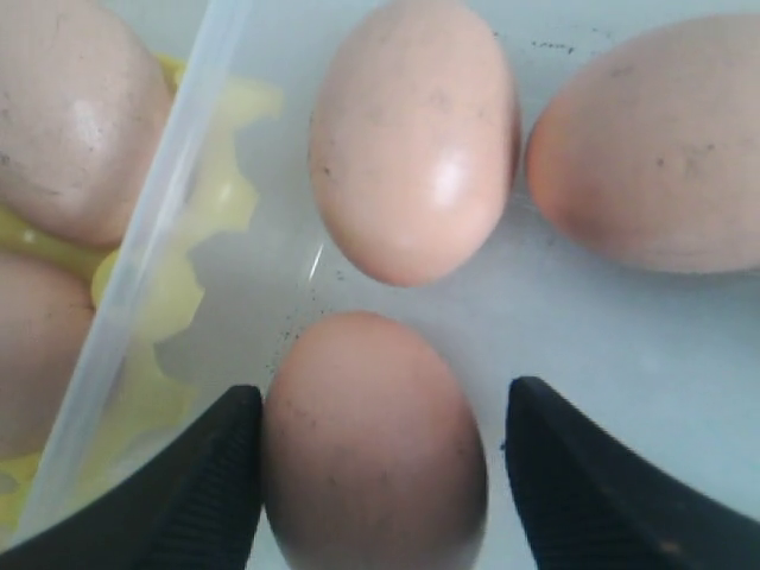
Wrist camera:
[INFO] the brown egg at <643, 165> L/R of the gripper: Right
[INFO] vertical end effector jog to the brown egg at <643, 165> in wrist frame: Up 5.6 centimetres
